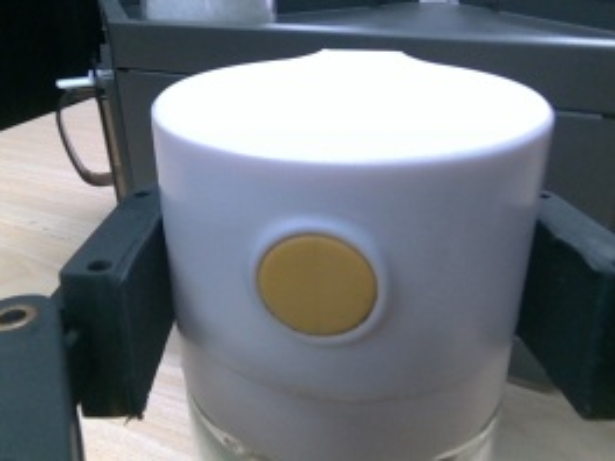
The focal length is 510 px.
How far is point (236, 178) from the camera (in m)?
0.062
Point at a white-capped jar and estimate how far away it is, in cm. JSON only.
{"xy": [380, 168], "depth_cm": 5.7}
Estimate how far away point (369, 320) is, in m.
0.064
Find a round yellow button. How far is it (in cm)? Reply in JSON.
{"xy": [317, 287], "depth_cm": 6.3}
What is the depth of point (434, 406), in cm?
7.3
